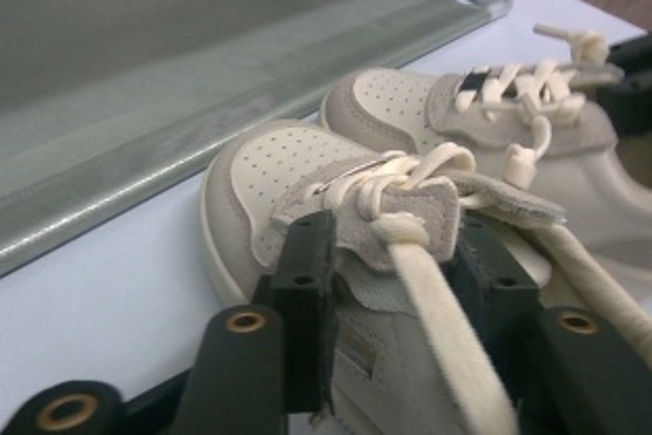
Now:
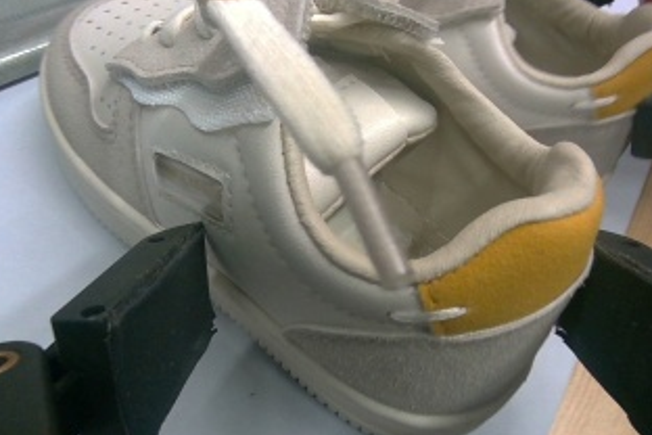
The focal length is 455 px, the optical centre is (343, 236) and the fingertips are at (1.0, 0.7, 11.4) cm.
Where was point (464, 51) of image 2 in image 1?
[580, 176]
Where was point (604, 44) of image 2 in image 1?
out of view
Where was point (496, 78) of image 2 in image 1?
[610, 199]
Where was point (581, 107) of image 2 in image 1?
out of view
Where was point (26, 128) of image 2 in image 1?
[177, 232]
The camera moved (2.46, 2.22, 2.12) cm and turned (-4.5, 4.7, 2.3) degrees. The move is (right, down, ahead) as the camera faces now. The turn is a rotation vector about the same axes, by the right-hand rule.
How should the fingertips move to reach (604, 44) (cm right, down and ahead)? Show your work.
Same point in image 1: out of view, so can't triangulate
Depth by eye ≈ 14.0 cm
Right of the camera = (x - centre x) · depth / focal length = (604 - 343) · 14.0 / 455 = 8.0 cm
Down from the camera = (y - centre y) · depth / focal length = (44 - 236) · 14.0 / 455 = -5.9 cm
From the fingertips = (right, down, depth) - fingertips = (8.0, -5.9, 14.0) - (1.0, 0.7, 11.4) = (7.0, -6.6, 2.6) cm
If I closed now, would that point be between the fingertips? no
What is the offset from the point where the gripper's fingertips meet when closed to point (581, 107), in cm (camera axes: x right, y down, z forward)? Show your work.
Same point in image 1: out of view, so can't triangulate
Depth by eye ≈ 12.8 cm
Right of the camera = (x - centre x) · depth / focal length = (581 - 343) · 12.8 / 455 = 6.7 cm
Down from the camera = (y - centre y) · depth / focal length = (107 - 236) · 12.8 / 455 = -3.6 cm
From the fingertips = (right, down, depth) - fingertips = (6.7, -3.6, 12.8) - (1.0, 0.7, 11.4) = (5.7, -4.3, 1.4) cm
If I closed now, would that point be between the fingertips? no
